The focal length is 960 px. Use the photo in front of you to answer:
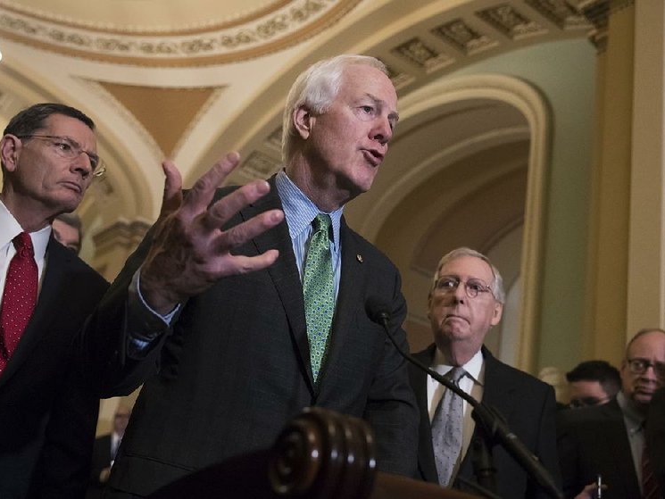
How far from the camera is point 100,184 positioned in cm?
1140

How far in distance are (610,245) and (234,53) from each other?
6.08 metres

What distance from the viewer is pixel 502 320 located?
10740 millimetres

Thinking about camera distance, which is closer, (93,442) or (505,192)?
(93,442)

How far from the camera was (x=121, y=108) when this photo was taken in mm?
10860

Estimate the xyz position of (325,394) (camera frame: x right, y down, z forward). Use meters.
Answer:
(-0.01, 0.29, 1.95)

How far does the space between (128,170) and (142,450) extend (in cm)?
936

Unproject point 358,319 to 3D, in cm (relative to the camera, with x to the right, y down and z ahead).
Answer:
(6, 15, 210)

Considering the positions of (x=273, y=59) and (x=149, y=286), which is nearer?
(x=149, y=286)

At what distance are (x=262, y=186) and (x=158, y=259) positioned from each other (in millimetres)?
241

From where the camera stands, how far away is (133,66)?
10.9 m

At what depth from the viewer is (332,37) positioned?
913 cm

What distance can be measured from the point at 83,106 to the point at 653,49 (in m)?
7.05

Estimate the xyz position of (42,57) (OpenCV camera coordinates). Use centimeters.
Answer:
(-322, -213, 1067)

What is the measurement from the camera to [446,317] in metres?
3.30

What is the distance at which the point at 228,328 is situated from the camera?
6.27ft

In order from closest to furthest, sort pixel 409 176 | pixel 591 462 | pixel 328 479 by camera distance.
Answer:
pixel 328 479 < pixel 591 462 < pixel 409 176

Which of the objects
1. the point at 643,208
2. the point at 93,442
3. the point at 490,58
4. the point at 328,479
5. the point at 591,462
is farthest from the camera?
the point at 490,58

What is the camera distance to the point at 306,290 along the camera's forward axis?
6.76ft

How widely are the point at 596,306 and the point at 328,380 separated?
3588 mm

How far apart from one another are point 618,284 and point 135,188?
7.06m

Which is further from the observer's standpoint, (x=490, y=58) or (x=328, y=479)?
(x=490, y=58)

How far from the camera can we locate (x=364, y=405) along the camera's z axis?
2156 mm
